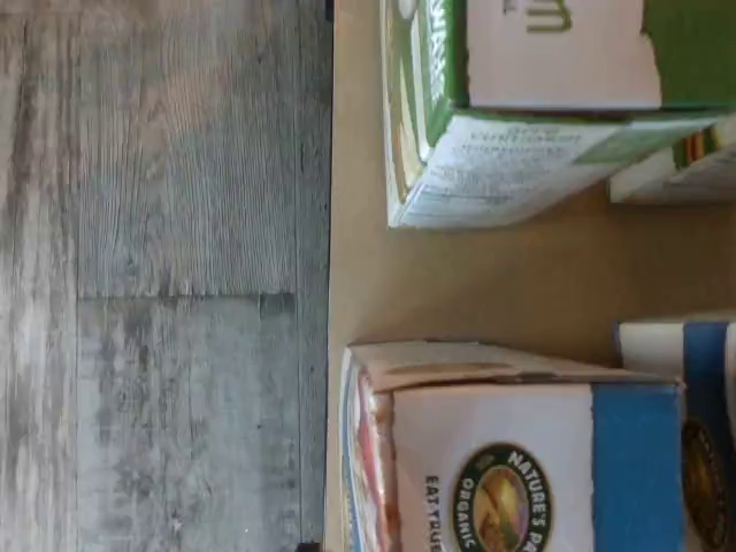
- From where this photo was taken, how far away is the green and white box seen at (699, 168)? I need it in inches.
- 10.4 in
